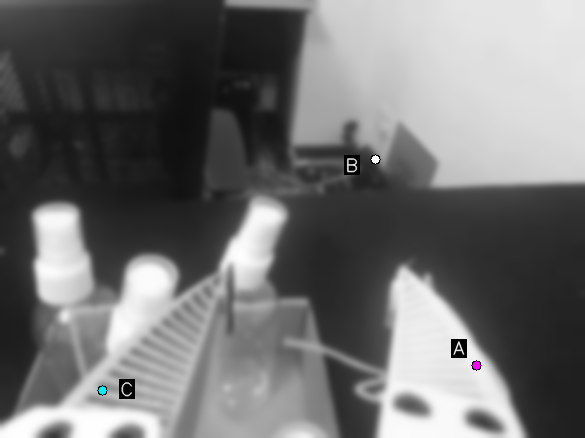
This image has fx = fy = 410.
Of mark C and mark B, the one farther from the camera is mark B.
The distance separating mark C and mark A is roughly 0.075 m.
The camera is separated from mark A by 0.086 m.
